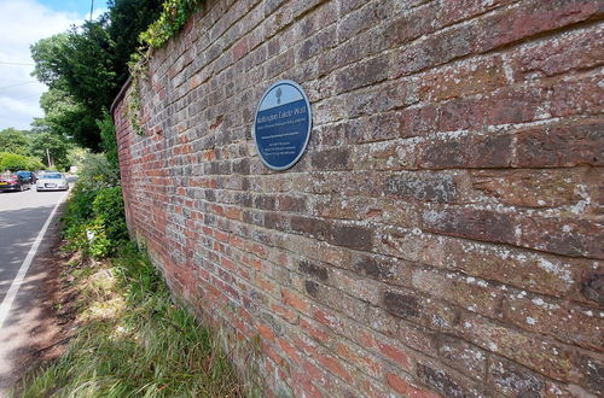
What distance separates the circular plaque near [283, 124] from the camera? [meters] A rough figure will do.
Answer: 1.7 metres
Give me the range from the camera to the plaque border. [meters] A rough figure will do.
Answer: 1.6 metres
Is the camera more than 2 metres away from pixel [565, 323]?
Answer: no
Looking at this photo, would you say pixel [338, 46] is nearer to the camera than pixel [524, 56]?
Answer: no
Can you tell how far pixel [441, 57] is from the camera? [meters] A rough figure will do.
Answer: 1.3 metres
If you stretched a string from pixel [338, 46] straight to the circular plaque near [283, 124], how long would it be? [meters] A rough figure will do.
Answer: 0.4 metres
